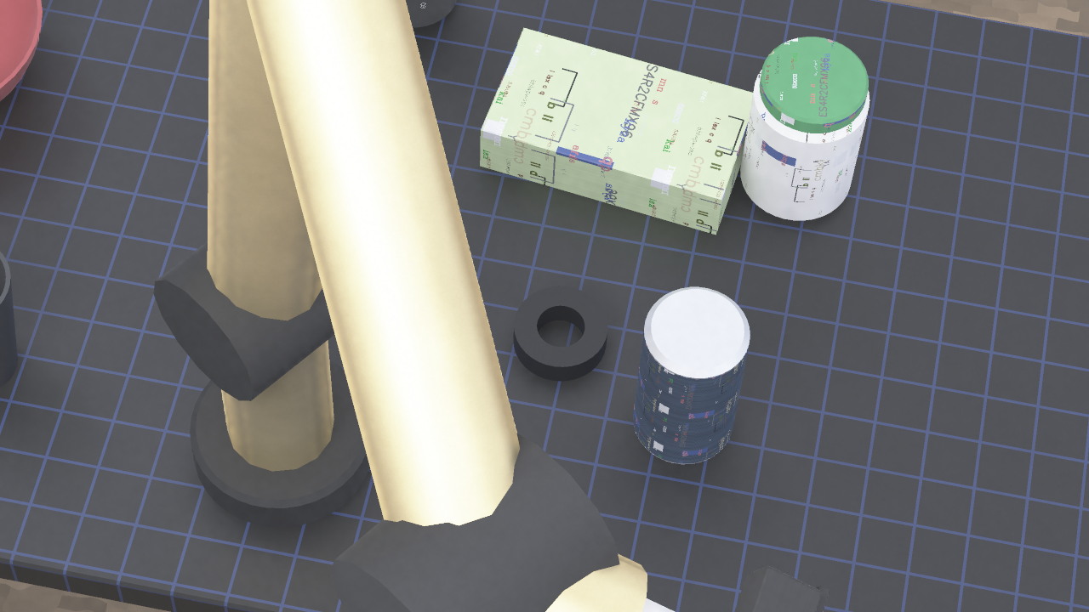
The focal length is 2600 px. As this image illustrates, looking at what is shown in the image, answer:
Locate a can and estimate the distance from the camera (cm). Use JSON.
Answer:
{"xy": [690, 375], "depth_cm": 159.8}

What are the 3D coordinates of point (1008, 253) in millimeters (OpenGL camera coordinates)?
(320, 36, -1794)

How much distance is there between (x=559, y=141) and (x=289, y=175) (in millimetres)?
466

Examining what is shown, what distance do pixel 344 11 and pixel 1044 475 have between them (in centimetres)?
75.9

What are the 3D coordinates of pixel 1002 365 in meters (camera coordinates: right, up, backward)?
(0.308, -0.040, -1.747)

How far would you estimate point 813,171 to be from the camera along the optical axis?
1.743 meters

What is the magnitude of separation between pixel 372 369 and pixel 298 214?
0.848 feet

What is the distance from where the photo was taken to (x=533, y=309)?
1736 mm

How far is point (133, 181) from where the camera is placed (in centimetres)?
180.2

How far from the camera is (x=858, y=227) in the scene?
5.909 ft

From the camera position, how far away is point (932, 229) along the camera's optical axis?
1.802 m

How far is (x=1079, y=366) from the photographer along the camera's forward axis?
1.749 m

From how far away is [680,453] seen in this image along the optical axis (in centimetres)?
168.4

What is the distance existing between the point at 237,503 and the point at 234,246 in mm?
283

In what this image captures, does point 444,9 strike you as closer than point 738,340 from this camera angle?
No

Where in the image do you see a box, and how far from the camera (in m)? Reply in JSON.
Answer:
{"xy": [617, 130], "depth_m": 1.782}

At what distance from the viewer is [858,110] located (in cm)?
171.2

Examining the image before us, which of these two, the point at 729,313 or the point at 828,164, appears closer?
the point at 729,313

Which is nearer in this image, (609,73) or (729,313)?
(729,313)
